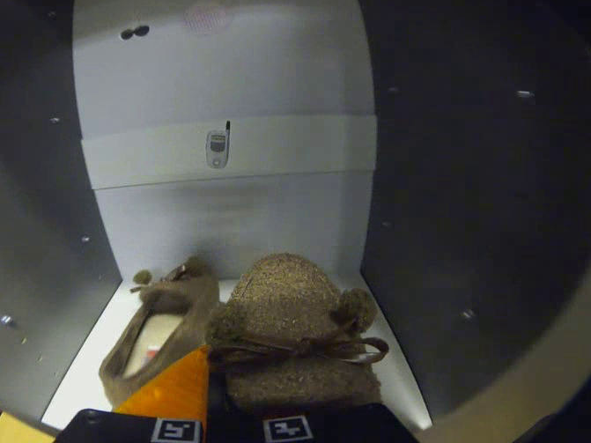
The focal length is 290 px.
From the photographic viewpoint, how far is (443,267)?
204 mm

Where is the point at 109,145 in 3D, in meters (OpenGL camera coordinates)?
(-0.205, 0.101, -0.267)

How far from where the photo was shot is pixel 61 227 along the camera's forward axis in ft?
0.724

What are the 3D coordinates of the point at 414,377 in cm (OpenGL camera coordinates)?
(12.2, -16.3, -21.8)

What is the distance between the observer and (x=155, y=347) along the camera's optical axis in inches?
8.53

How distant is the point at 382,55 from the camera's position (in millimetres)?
242

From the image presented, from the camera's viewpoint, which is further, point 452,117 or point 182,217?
point 182,217

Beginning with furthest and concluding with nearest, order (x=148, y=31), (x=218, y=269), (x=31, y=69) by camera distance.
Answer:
(x=218, y=269)
(x=148, y=31)
(x=31, y=69)

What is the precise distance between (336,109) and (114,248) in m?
0.344

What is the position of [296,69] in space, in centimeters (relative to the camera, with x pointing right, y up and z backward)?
(1.0, 18.3, -26.7)

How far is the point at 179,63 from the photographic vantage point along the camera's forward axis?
24.2 cm

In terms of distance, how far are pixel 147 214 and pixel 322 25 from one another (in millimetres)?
327

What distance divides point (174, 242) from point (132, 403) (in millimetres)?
288

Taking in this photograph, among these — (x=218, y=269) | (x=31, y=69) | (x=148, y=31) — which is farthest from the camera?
(x=218, y=269)

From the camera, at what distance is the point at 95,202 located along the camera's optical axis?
0.293 metres

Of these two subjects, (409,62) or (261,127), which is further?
(261,127)

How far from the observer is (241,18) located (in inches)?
9.02

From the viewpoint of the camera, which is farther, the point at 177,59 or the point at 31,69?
the point at 177,59

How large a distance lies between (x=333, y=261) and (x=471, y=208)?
0.239 m

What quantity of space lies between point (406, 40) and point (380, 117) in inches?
4.43

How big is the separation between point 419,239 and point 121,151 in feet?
1.068

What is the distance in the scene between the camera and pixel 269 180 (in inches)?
12.63

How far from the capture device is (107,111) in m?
0.248
